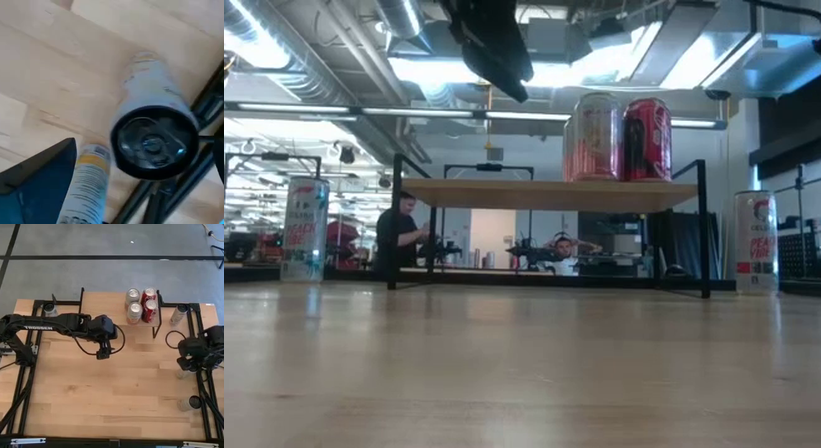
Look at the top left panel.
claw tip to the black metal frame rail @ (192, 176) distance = 22 centimetres
